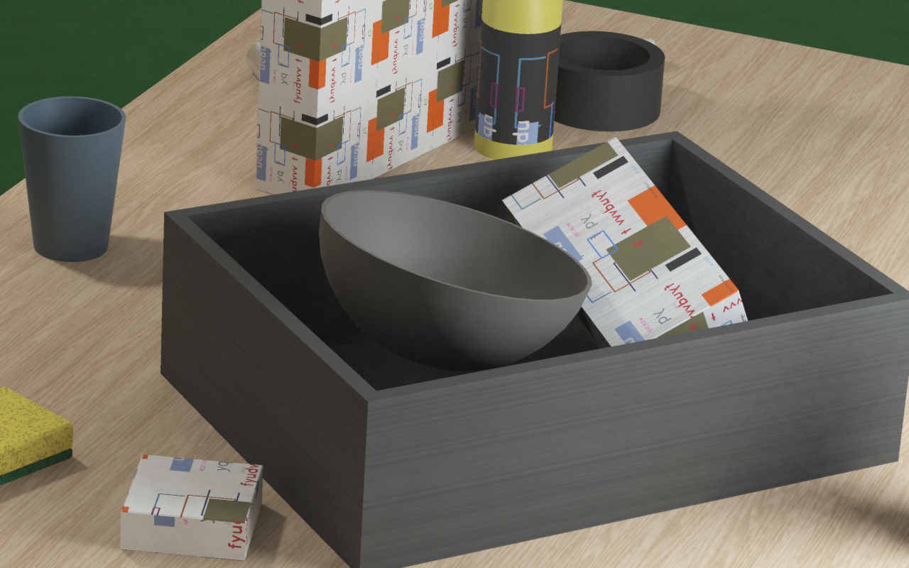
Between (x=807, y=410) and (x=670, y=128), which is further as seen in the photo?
(x=670, y=128)

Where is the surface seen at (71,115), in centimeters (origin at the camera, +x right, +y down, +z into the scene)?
(-27.9, -12.3, 255.3)

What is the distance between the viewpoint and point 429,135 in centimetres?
275.4

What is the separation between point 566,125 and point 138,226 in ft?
1.326

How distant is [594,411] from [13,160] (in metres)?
2.885

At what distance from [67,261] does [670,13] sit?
3215 millimetres

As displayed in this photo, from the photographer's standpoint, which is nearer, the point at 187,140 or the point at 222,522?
the point at 222,522

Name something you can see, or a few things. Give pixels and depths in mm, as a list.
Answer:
- bowl (452, 257): 2349 mm

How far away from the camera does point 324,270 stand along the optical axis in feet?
7.866

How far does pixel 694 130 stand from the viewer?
283.0 centimetres

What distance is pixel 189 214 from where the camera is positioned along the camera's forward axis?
232.9cm

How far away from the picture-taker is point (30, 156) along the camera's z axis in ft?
8.219

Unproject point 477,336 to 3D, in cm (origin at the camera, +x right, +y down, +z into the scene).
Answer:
(1.4, 3.3, 220.1)

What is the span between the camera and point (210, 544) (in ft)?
7.055

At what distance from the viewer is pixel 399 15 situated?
105.03 inches

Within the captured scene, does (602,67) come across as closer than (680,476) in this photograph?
No

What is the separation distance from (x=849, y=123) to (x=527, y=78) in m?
0.303

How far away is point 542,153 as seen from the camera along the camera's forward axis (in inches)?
96.75
